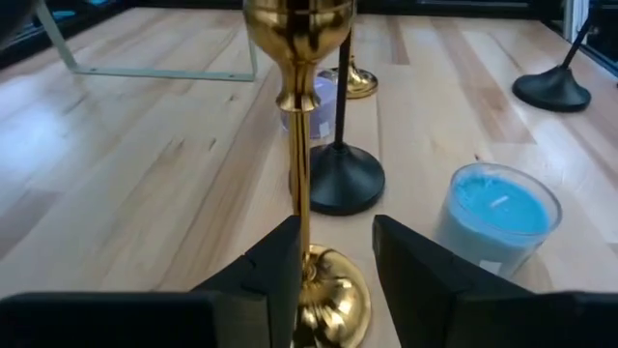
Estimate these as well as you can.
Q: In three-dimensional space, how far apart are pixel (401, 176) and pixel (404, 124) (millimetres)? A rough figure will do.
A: Best guess: 77mm.
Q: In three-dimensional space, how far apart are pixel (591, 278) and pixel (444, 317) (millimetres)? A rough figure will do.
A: Best guess: 180mm.
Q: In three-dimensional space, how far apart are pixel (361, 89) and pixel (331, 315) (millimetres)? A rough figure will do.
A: Best guess: 250mm.
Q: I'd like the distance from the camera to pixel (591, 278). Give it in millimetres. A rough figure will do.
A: Maybe 177mm.
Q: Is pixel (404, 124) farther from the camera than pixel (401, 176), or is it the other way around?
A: Pixel (404, 124) sits farther back.
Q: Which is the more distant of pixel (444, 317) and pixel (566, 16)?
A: I'd go with pixel (566, 16).
